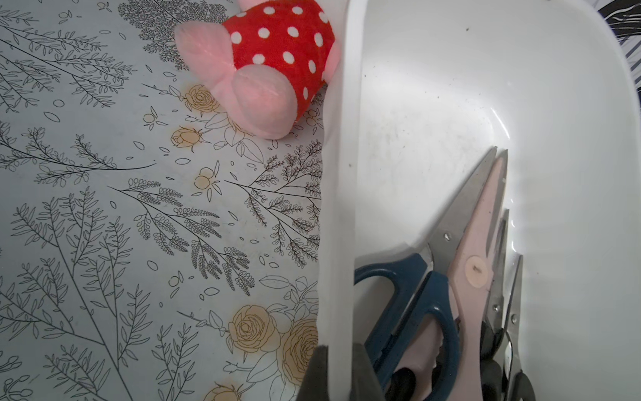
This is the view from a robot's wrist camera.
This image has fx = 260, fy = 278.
<question>What distance is pixel x=145, y=25 from the camera at?</question>
<answer>234 mm</answer>
<question>If you measured from the camera, would the storage box at x=560, y=95 or pixel x=131, y=3 be closer?</question>
<answer>The storage box at x=560, y=95</answer>
<question>What's the camera depth reading for pixel x=187, y=280?</question>
<answer>168 mm</answer>
<question>In this image, is pixel x=300, y=84 over 300 mm away from the camera?</question>
<answer>No</answer>
